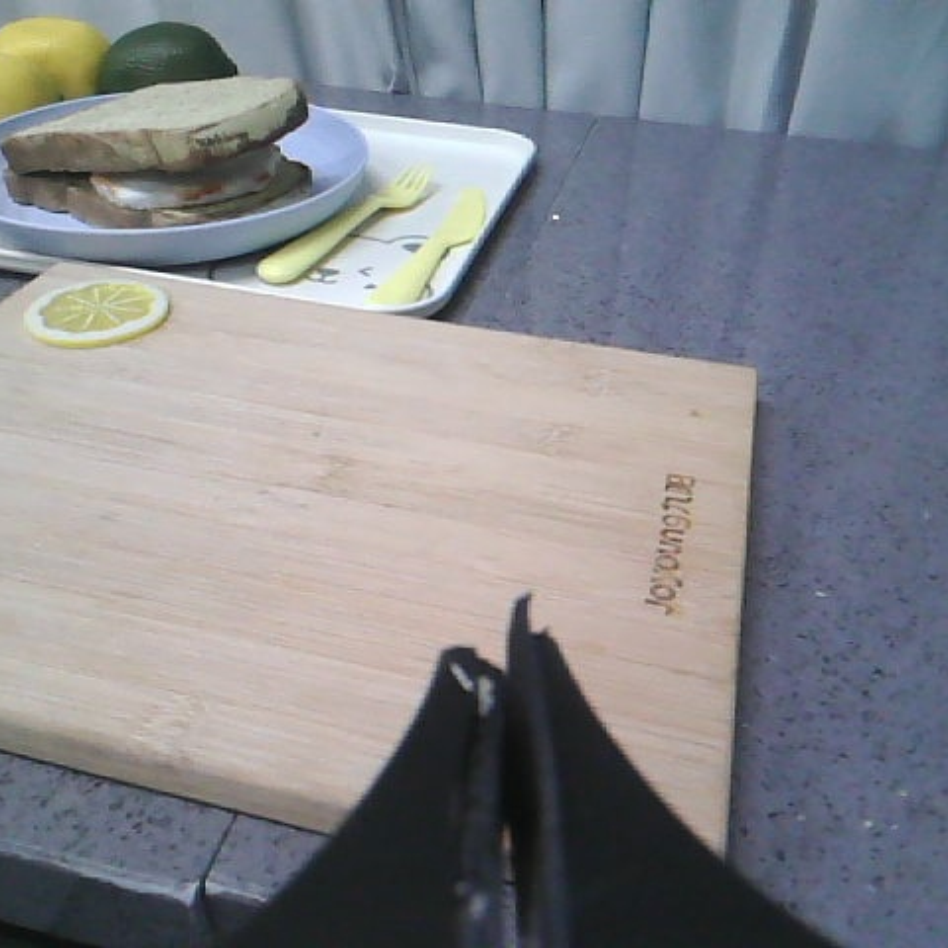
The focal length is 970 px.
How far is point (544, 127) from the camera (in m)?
0.711
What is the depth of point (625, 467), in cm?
35.0
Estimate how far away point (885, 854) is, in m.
0.250
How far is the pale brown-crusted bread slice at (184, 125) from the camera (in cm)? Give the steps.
True size ≈ 16.3 cm
Edges: (2, 143), (307, 114)
Size in pixels = sqrt((307 - 2)^2 + (143 - 114)^2) = 306 px
Depth = focal length * true size / size in pixels = 970 * 16.3 / 306 = 51.7 cm
